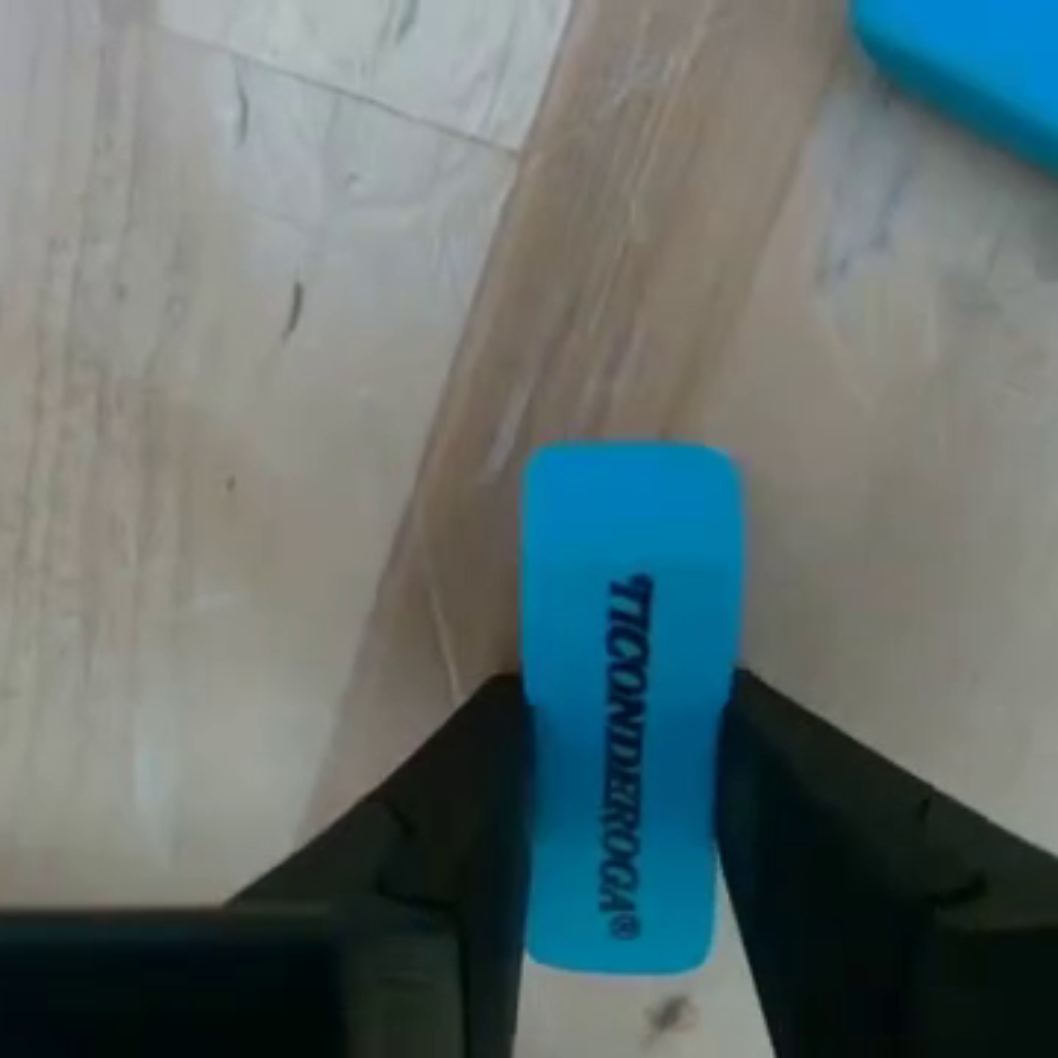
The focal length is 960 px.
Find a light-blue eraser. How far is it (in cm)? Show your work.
Position in the image: (630, 504)
Edge pixels: (533, 709), (721, 709)
Size in the image = 721 - 533 = 188 px
Physical size ≈ 1.8 cm
Depth = focal length * physical size / size in the image = 960 * 1.8 / 188 = 9.2 cm
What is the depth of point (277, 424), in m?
0.094
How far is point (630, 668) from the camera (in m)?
0.091
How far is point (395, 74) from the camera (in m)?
0.084
